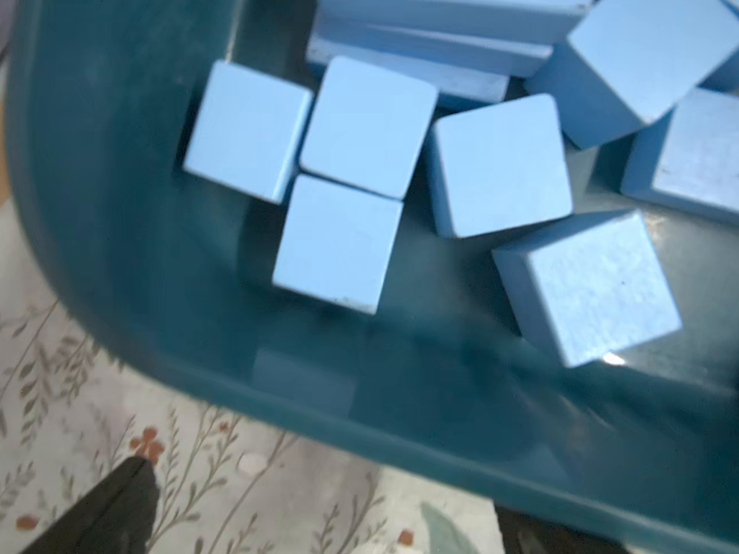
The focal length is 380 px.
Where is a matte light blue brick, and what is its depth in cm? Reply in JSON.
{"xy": [497, 170], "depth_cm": 9.8}
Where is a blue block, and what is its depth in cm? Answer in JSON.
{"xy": [659, 30], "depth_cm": 9.2}
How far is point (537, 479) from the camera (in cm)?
6.2
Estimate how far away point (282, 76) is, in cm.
12.5
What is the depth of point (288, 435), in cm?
13.8
